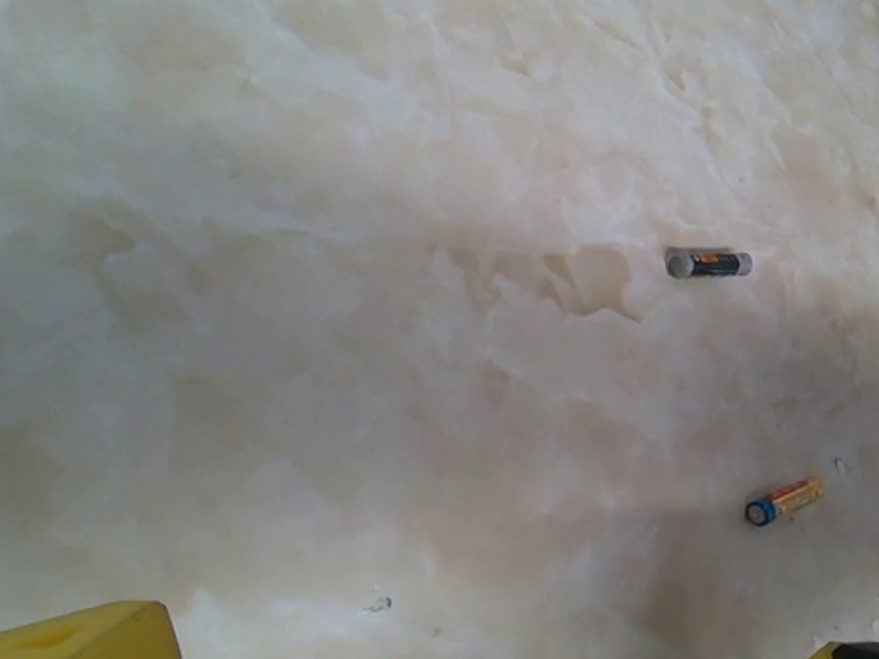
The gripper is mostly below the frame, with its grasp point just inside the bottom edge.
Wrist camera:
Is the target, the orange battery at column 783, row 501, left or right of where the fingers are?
I'm going with right.

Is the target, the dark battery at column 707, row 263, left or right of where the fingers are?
I'm going with right.

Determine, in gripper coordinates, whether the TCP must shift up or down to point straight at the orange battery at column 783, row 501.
It's down in the gripper's frame.

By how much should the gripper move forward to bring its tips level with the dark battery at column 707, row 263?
It's 20.6cm.

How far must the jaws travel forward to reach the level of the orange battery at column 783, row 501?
It's 17.0cm.

